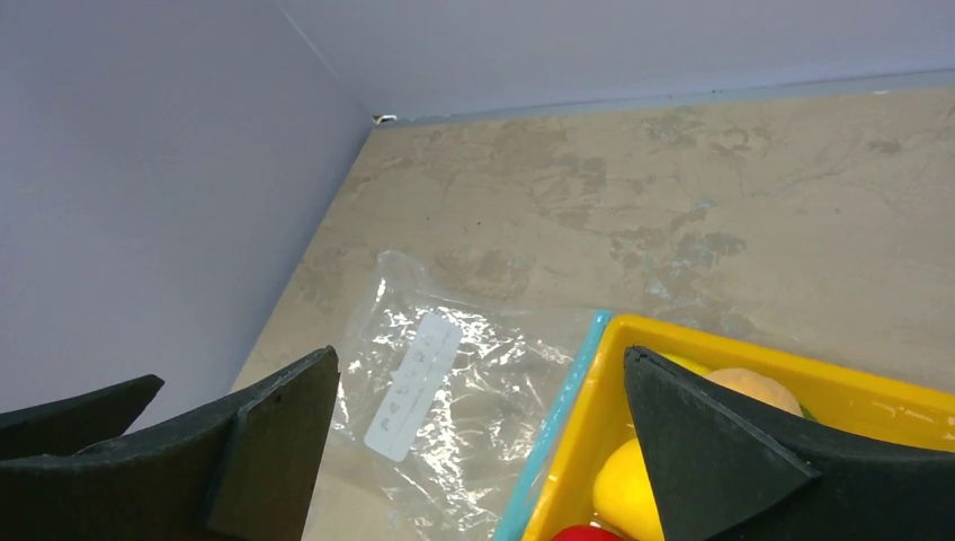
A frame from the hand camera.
Input: To avoid a collision with the yellow rectangular plastic tray at (873,406), should the gripper sidestep left or right?
Output: left
Input: does moving the white label strip to the yellow rectangular plastic tray at (873,406) mean bringing it closer to the camera or farther from the camera?
Output: closer
Input: Left or right: which way does the white label strip travel to reach the yellow rectangular plastic tray at (873,406) in this shot?
Output: right
